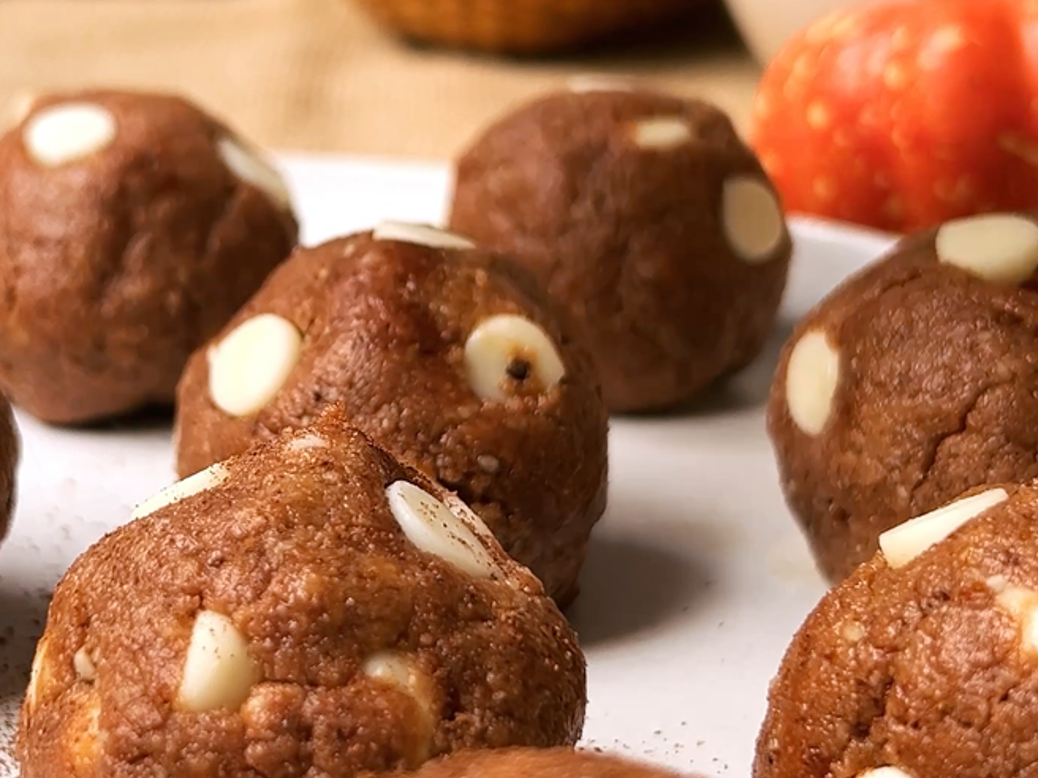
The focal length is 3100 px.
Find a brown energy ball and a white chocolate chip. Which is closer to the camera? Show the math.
Brown energy ball: pixel (418, 383), depth: about 26.3 cm
White chocolate chip: pixel (934, 527), depth: about 23.4 cm
Depths: 23.4 < 26.3
Answer: white chocolate chip
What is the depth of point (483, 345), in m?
0.266
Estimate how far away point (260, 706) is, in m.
0.224
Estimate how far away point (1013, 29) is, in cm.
32.9
